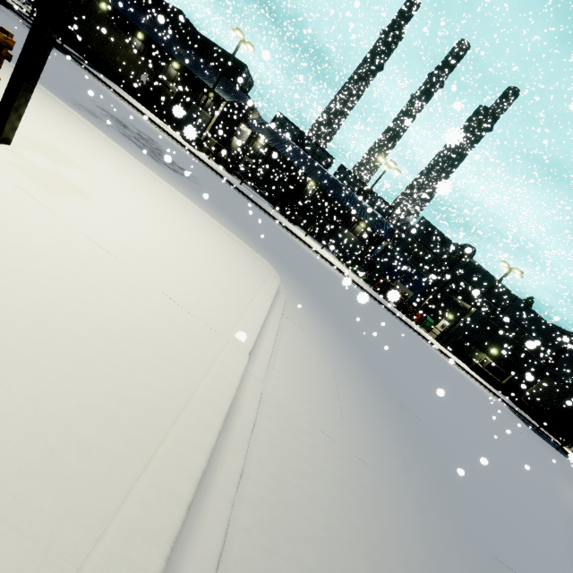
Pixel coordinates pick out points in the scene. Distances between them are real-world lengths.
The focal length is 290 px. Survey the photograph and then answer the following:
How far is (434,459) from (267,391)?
4235mm

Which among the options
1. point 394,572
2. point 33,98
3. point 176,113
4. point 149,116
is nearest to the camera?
point 394,572

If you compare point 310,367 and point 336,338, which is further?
point 336,338

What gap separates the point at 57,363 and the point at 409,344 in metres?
17.6

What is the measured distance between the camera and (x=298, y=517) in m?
2.63

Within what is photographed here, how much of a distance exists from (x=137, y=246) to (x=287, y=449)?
11.2ft

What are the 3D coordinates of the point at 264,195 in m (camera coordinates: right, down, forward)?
(-3.02, -12.50, 39.41)

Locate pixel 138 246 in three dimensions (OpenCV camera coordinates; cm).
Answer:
(-217, -58, 420)

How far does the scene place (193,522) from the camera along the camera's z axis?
6.48 feet

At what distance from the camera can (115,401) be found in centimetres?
209

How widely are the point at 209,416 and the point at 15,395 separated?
1319 mm

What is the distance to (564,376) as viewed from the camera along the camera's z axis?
173 feet

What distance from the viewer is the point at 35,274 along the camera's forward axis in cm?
255

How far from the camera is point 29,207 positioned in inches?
130

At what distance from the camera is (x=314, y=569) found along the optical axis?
92.0 inches

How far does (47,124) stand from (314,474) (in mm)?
8046

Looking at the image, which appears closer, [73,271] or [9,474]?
[9,474]

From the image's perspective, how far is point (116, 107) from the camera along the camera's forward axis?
1673 centimetres

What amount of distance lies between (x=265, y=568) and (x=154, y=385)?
159 cm

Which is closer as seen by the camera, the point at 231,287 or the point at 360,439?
the point at 360,439

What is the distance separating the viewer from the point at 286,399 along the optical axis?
159 inches

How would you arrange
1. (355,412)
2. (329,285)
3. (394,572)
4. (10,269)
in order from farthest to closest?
(329,285) > (355,412) > (394,572) > (10,269)

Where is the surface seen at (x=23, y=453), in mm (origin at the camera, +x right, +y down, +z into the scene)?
(-1404, 892, 1531)
